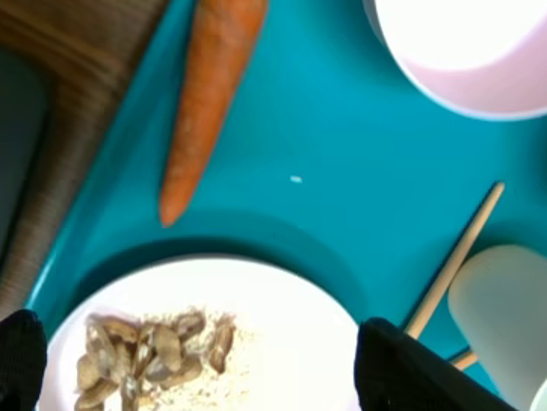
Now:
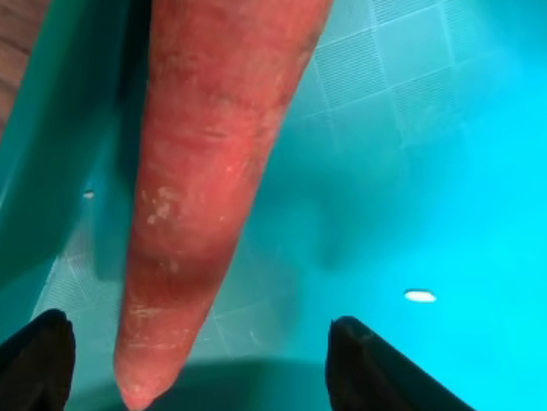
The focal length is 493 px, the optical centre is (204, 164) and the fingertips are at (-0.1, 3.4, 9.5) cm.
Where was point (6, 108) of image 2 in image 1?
[120, 86]
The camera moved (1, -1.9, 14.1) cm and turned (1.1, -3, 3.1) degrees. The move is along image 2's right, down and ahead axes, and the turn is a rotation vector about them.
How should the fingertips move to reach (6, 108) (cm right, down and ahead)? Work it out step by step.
Match in image 1: (120, 86)
Lens distortion: small
With the camera's turn undone = (120, 86) rotated by (-1.1, 3, -3.1) degrees = (143, 100)
Disparity in x = 143 − 6 = 137 px
Pixels from centre = 143 − 204 = -61 px
Depth = (focal length × move right − pixels from centre × move ahead) / disparity = (493 × 1 − (-61) × 14.1) / 137 = (493 − (-860.1)) / 137 = 1353.1 / 137 = 9.9 cm
Right of the camera = (x − centre x) × depth / focal length = (6 − 204) × 9.9 / 493 = -4.0 cm
Down from the camera = (y − centre y) × depth / focal length = (108 − 164) × 9.9 / 493 = -1.1 cm
From the fingertips = (right, down, depth) − fingertips = (-4.0, -1.1, 9.9) − (-0.1, 3.4, 9.5) = (-3.9, -4.5, 0.4) cm
Is that point where the fingertips would close? no
